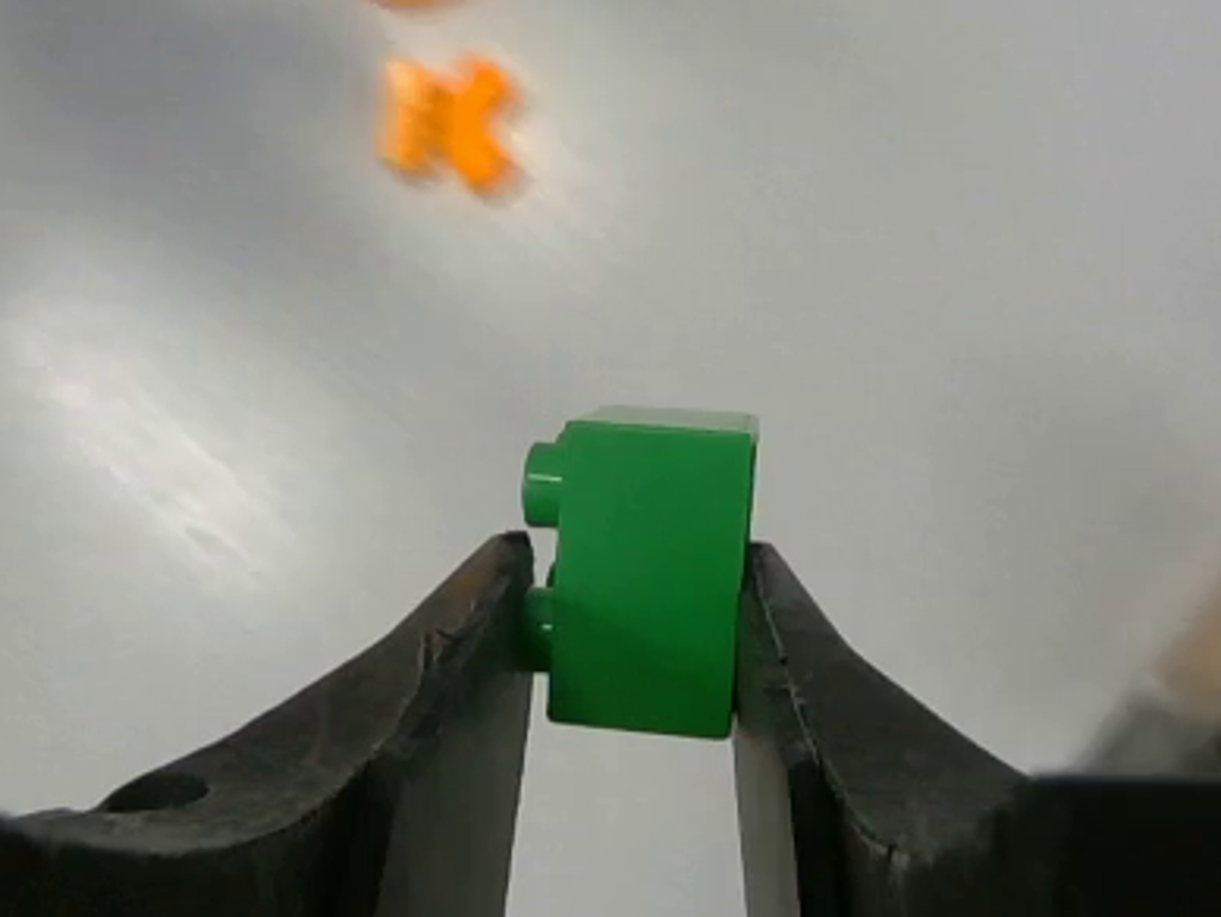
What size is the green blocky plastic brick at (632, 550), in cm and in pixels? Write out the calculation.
Physical size ≈ 3.2 cm
Opposite edges: (616, 726), (645, 413)
Apparent size = √((645 - 616)² + (726 - 413)²) = 314 px
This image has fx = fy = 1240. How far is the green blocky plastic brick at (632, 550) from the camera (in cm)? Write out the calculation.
Distance = focal length · physical size / apparent size = 1240 · 3.2 / 314 = 12.6 cm
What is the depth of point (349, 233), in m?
0.39
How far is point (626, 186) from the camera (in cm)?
38.8
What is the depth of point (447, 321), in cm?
38.7
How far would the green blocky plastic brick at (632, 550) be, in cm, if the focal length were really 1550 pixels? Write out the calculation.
Distance = focal length · physical size / apparent size = 1550 · 3.2 / 314 = 15.8 cm
